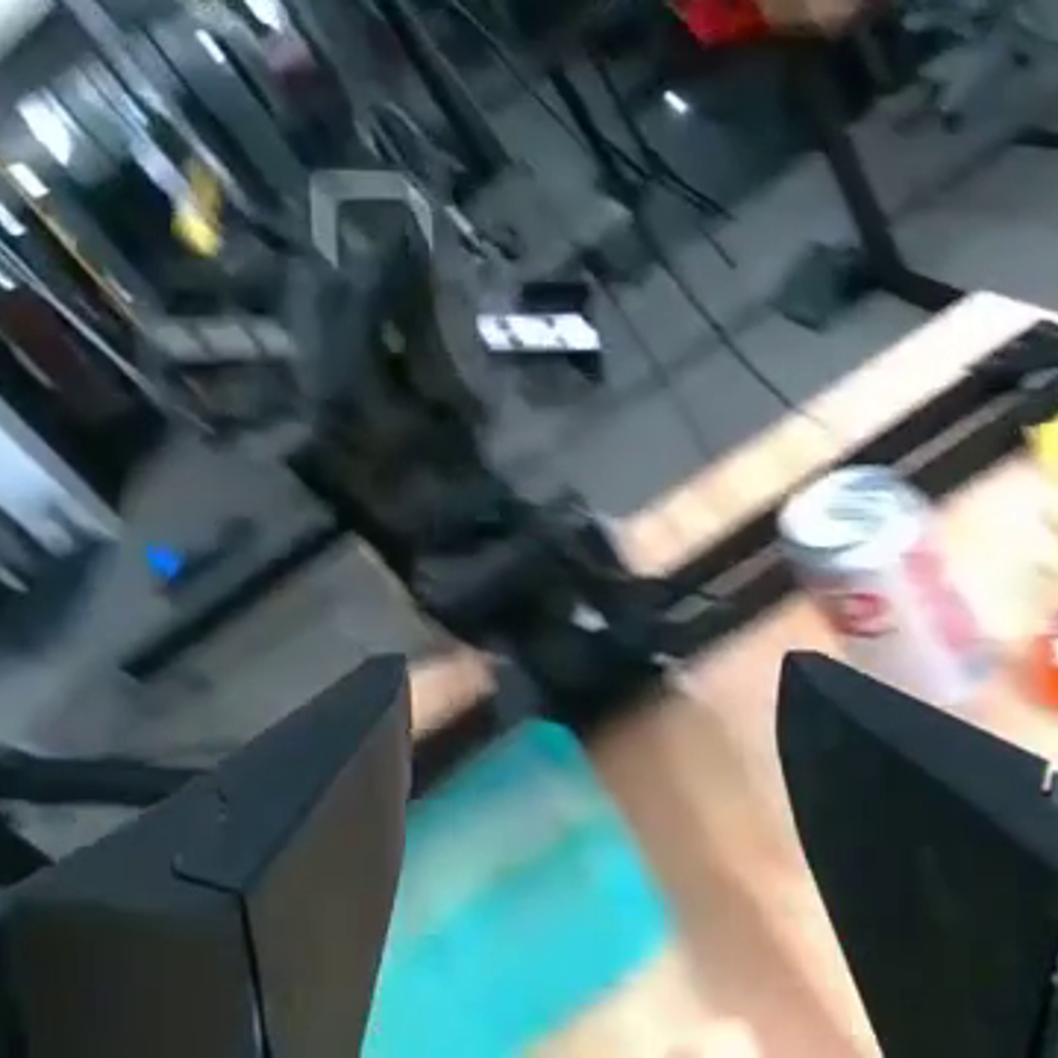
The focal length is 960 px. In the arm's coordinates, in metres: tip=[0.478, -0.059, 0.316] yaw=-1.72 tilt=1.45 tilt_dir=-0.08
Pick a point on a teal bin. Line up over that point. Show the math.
Teal bin: pixel (456, 994)
Where the gripper would land: below the image
Gap right in the image ≈ -0.203 m
Gap up in the image ≈ 0.194 m
Image right, in the arm's axes = (cos(yaw), sin(yaw)) = (cos(-1.72), sin(-1.72)) = (-0.149, -0.989)
Image up, in the arm's axes = (-sin(yaw), cos(yaw)) = (0.989, -0.149)
Move = gap right × image right + gap up × image up = -0.203 × (-0.149, -0.989) + 0.194 × (0.989, -0.149) = (0.222, 0.172) m
New position = tip + move = (0.478, -0.059) + (0.222, 0.172) = (0.700, 0.113) m
Distance to move = √(0.222² + 0.172²) = 0.281 m
Lined up before moving (within 0.02 m)? 0.281 ≥ 0.02, so no
